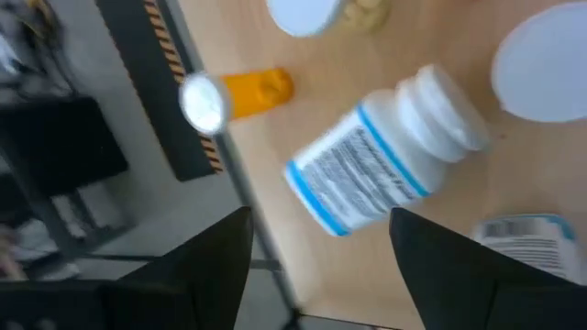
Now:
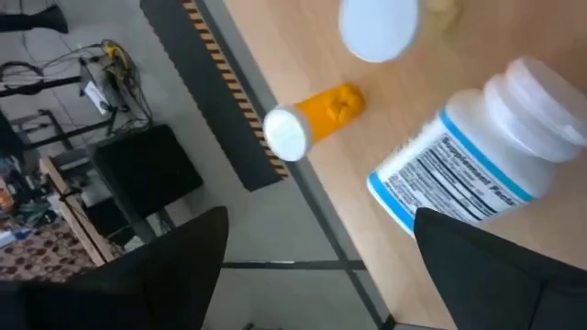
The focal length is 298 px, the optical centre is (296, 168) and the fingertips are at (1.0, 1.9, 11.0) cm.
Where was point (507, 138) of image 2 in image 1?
[412, 136]
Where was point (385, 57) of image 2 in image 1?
[307, 31]
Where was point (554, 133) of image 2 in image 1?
[449, 135]
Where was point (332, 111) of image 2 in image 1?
[260, 92]
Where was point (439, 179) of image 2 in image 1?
[351, 170]
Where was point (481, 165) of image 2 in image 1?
[388, 159]
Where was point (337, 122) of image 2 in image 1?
[263, 103]
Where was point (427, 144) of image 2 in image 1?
[343, 135]
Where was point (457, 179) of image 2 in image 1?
[365, 171]
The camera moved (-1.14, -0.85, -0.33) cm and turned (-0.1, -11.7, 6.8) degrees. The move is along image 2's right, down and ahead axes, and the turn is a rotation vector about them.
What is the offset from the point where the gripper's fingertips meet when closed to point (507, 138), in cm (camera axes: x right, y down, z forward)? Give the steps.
In image 1: (412, 136)
Lens distortion: small
Corrected for the turn = (412, 136) rotated by (0.1, 11.7, -6.8) degrees = (484, 113)
Shift in y = 113 - 138 = -25 px
Pixels from centre = 113 - 168 = -55 px
Depth = (focal length * move down - pixels from centre * move ahead) / shift = (298 * (-0.85) - (-55) * (-0.33)) / (-25) = (-253.3 - 18.15) / (-25) = -271.45 / (-25) = 10.9 cm
Right of the camera ~ 7.9 cm
Down from the camera ~ -1.1 cm
Offset = (right, down, depth) - fingertips = (7.9, -1.1, 10.9) - (1.0, 1.9, 11.0) = (6.9, -3.0, -0.1) cm
Between the fingers? no
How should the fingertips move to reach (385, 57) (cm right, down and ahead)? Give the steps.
In image 1: (307, 31)
Lens distortion: small
Corrected for the turn = (307, 31) rotated by (0.1, 11.7, -6.8) degrees = (352, 23)
Shift in y = 23 - 57 = -34 px
Pixels from centre = 23 - 168 = -145 px
Depth = (focal length * move down - pixels from centre * move ahead) / shift = (298 * (-0.85) - (-145) * (-0.33)) / (-34) = (-253.3 - 47.85) / (-34) = -301.15 / (-34) = 8.9 cm
Right of the camera = (x - centre x) * depth / focal length = (385 - 296) * 8.9 / 298 = 2.7 cm
Down from the camera = (y - centre y) * depth / focal length = (57 - 168) * 8.9 / 298 = -3.3 cm
Offset = (right, down, depth) - fingertips = (2.7, -3.3, 8.9) - (1.0, 1.9, 11.0) = (1.7, -5.2, -2.1) cm
Between the fingers? no
